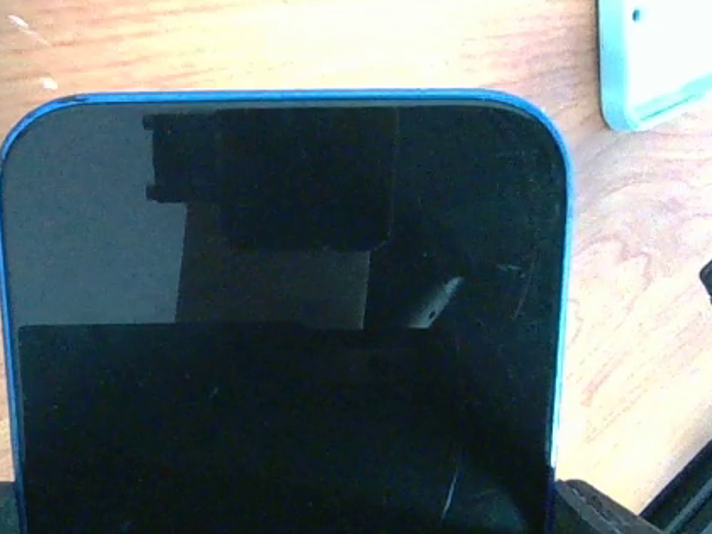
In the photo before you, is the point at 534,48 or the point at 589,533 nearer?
the point at 589,533

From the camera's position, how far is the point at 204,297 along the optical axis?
0.08 meters

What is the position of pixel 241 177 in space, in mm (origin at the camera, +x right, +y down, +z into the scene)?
(-14, -11, 80)

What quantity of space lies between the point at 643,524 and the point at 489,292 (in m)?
0.03

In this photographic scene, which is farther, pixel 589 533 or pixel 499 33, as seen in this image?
pixel 499 33

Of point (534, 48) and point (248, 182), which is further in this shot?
point (534, 48)

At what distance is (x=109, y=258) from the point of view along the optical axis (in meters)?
0.08

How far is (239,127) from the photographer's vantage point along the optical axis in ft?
0.26

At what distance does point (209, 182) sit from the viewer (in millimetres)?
80

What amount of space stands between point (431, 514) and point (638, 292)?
270mm

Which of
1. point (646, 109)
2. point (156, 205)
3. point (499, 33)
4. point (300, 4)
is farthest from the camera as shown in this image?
point (646, 109)

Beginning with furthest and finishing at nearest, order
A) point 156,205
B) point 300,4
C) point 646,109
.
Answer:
point 646,109 > point 300,4 > point 156,205

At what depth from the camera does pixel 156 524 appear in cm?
8.3

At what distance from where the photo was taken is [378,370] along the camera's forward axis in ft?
0.28

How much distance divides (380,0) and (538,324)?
0.13 meters

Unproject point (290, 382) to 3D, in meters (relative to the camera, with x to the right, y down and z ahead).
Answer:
(-0.008, 0.015, 0.084)

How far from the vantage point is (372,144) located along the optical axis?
8.2cm

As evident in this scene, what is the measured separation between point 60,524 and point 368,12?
0.508 ft

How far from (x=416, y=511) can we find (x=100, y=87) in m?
0.11

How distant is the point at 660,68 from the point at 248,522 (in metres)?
0.29

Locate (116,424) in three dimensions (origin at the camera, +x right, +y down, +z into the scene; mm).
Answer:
(-31, 20, 81)

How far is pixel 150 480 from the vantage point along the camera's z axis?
83 millimetres

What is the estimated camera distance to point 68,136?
0.253 feet
